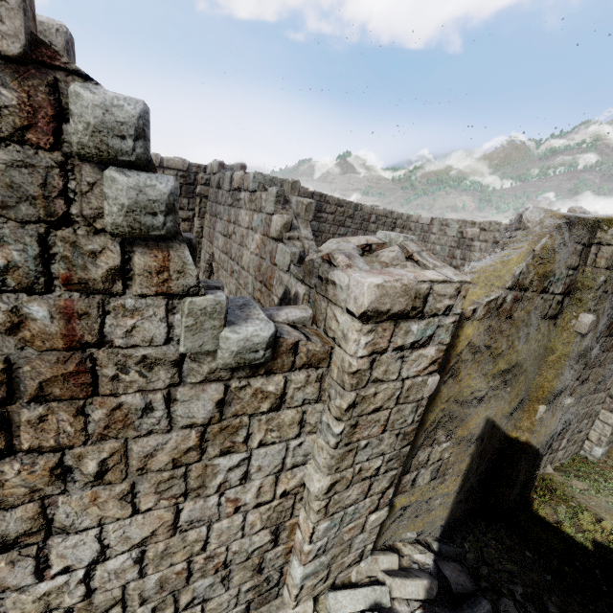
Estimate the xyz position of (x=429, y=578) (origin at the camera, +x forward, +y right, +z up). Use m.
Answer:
(4.67, 1.88, -4.14)

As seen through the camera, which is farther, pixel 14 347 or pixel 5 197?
pixel 14 347

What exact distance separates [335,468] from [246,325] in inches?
76.2

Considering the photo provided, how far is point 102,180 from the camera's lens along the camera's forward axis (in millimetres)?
1822

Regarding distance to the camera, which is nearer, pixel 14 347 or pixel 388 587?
pixel 14 347

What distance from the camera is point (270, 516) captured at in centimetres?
352

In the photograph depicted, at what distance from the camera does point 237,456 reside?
2.97 meters

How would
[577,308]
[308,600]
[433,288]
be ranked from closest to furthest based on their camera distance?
[433,288] < [308,600] < [577,308]

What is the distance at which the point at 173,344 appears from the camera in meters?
2.33

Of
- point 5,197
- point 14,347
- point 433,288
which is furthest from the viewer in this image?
point 433,288

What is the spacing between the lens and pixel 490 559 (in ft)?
18.3

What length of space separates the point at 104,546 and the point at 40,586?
501 millimetres

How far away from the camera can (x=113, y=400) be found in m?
2.28

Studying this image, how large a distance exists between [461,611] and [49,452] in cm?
582

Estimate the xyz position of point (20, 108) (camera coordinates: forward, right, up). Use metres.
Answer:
(1.58, -1.48, 1.02)

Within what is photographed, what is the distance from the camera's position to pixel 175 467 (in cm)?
271

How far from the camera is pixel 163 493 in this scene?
108 inches

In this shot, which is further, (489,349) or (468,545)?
(468,545)

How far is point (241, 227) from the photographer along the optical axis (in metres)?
7.16

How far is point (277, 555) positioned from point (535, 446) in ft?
17.5

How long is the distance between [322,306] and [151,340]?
1682 mm

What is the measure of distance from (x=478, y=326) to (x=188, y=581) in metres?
4.48

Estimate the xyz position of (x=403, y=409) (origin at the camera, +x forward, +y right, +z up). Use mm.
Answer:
(3482, 1105, -1170)
